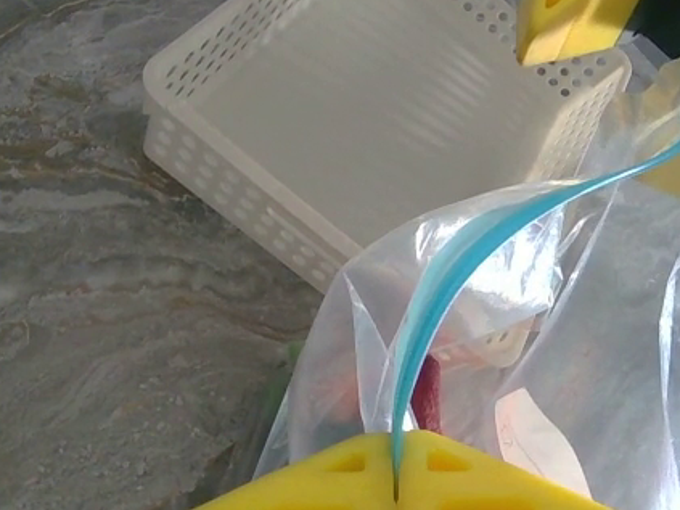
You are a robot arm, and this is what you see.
The camera sees the bench at pixel (23,248) at a depth of 0.348 meters.
The 3D distance between the bench at pixel (23,248) and the surface at (66,41) comes to 0.144 meters.
In terms of distance to the camera, between the surface at (296,325) and the surface at (470,5) the larger belongs to the surface at (470,5).
In the real scene, the surface at (470,5) and the surface at (164,4) are separated by 0.270 meters, point to point.
The camera sees the surface at (616,68) at a depth of 0.522 meters.
The camera sees the surface at (164,4) at a depth of 0.447 meters.
The surface at (63,198) has a depth from the camera of 0.367 meters.
The range from the camera to the surface at (147,145) is 0.386 meters.
